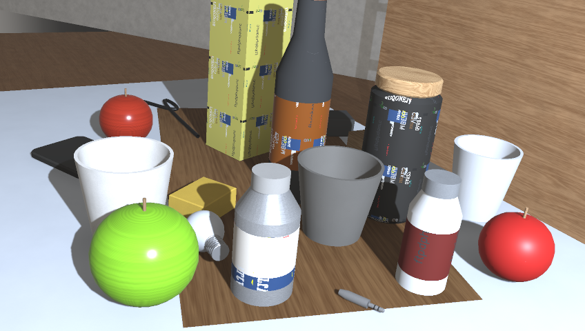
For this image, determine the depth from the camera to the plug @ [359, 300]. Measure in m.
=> About 0.456 metres from the camera.
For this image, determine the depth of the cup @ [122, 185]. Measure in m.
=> About 0.453 metres from the camera.
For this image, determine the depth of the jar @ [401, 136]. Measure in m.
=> About 0.546 metres from the camera.
